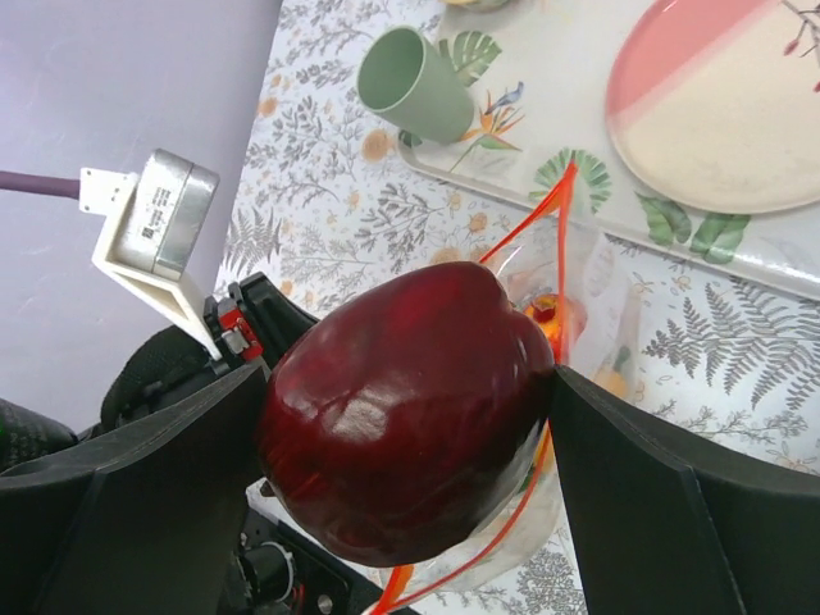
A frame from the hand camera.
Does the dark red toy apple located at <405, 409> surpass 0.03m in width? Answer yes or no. Yes.
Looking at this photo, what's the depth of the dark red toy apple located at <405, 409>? 11.0cm, roughly.
